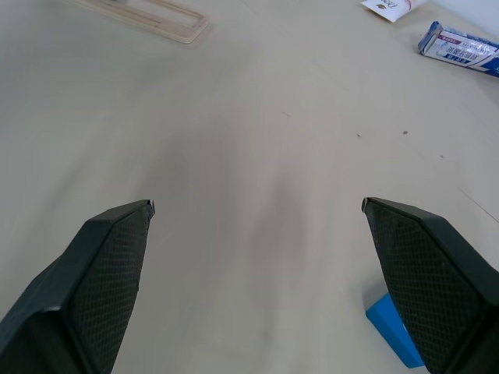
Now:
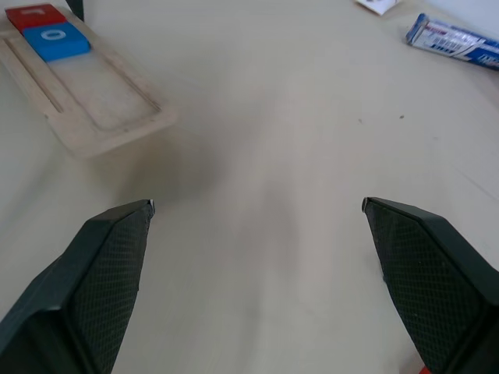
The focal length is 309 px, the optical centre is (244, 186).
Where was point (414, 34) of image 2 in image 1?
[426, 43]
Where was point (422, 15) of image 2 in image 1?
[436, 24]
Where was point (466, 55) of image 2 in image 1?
[483, 66]
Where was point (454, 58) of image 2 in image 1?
[470, 69]
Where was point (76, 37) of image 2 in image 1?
moved
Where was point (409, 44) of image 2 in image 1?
[421, 53]
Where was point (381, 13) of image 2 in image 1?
[393, 21]
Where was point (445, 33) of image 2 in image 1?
[460, 42]
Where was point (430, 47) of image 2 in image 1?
[444, 56]
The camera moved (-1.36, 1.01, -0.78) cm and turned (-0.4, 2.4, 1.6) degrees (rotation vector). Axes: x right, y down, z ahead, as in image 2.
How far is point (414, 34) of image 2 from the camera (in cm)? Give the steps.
Match in image 1: (426, 43)
Lens distortion: small
Without the rotation = (426, 43) rotated by (0.4, -2.4, -1.6) degrees = (406, 39)
Parallax in x = 406 − 414 = -8 px, too small to triangulate
Depth ≈ 38.7 cm
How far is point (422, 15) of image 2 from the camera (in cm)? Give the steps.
Match in image 1: (436, 24)
Lens distortion: small
Without the rotation = (436, 24) rotated by (0.4, -2.4, -1.6) degrees = (415, 20)
Parallax in x = 415 − 422 = -7 px, too small to triangulate
Depth ≈ 38.3 cm
